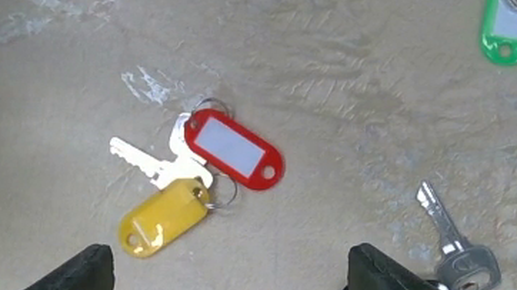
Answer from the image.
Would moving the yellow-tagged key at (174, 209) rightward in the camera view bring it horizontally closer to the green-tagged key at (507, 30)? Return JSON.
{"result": "yes"}

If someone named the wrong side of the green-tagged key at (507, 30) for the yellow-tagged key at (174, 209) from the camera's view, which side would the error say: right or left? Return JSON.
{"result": "right"}

